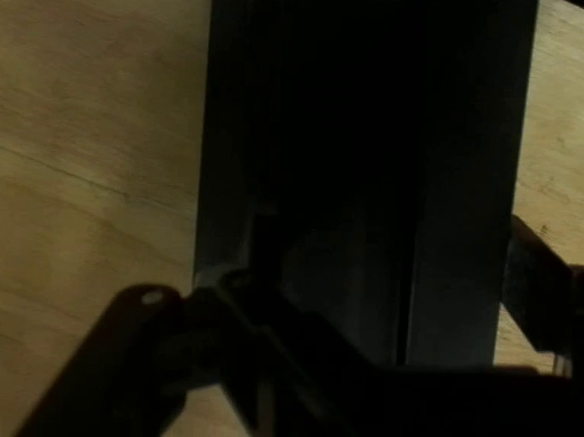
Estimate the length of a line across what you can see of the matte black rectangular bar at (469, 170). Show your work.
True size ≈ 2.4 cm
Edges: (422, 165), (515, 176)
Size in the image = √((515 − 422)² + (176 − 165)²) = 94 px
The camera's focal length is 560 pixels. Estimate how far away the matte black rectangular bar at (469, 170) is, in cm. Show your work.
Depth = focal length × true size ÷ size in the image = 560 × 2.4 ÷ 94 = 14.3 cm
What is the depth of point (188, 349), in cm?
11.2
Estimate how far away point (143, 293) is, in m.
0.113
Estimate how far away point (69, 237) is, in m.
0.253
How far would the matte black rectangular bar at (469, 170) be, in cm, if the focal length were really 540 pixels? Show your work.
Depth = focal length × true size ÷ size in the image = 540 × 2.4 ÷ 94 = 13.8 cm
